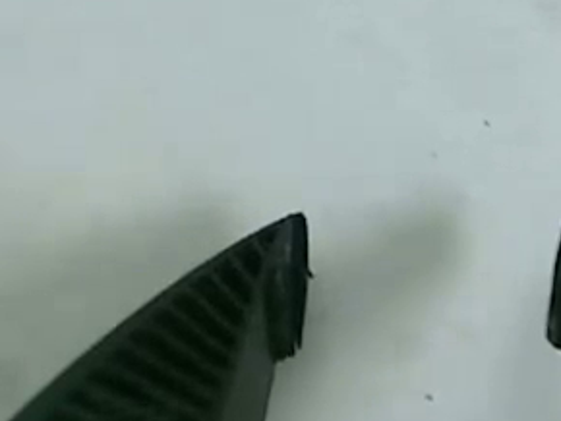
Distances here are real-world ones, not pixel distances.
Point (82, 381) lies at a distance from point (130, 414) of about 0.007m.
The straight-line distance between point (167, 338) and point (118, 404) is 0.011m.
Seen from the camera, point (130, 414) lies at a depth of 0.096m.
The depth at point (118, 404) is 0.097m.
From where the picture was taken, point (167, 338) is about 0.106m away.
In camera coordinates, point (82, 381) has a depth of 0.099m.
